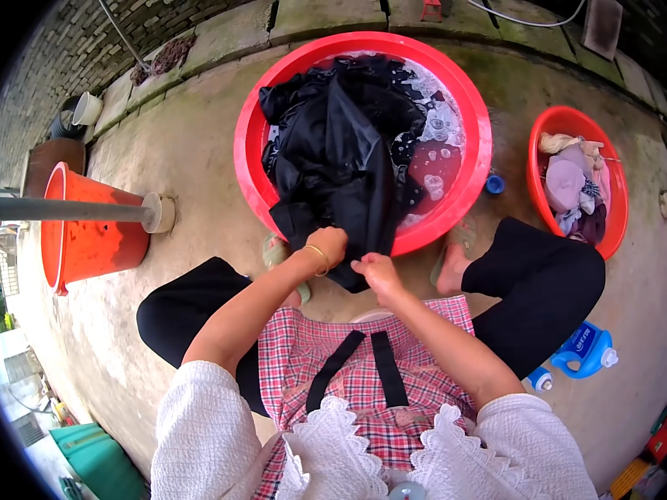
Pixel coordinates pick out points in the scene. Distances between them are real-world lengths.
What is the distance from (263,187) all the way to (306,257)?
36.9 centimetres

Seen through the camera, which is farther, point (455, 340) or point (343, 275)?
point (343, 275)

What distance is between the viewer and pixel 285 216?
0.512 metres

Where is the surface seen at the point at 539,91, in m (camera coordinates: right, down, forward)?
(0.848, -0.684, 0.664)

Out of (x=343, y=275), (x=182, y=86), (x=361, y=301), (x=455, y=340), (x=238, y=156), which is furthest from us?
(x=182, y=86)

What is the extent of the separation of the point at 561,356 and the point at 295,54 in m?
1.416

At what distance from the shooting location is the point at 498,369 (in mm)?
262

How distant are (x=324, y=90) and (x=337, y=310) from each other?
2.205ft

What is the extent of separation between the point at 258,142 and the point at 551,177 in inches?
36.11

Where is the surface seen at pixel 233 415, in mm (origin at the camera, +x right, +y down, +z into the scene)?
(-104, 162, 204)

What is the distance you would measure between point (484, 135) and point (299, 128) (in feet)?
1.634

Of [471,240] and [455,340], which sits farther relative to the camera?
[471,240]

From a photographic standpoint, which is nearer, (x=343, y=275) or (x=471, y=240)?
(x=343, y=275)

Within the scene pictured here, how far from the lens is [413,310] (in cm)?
38.0

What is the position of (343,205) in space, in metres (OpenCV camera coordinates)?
(0.022, -0.100, 0.574)

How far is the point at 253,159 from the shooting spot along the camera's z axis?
0.682 metres

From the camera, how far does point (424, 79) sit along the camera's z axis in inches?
24.80

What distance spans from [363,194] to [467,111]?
399 mm

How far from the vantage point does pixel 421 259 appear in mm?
769

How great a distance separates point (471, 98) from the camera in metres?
0.544

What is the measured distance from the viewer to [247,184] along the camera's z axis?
649 millimetres

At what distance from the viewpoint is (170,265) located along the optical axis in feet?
2.995

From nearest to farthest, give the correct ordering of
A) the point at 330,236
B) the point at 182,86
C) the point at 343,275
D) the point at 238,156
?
the point at 330,236 → the point at 343,275 → the point at 238,156 → the point at 182,86
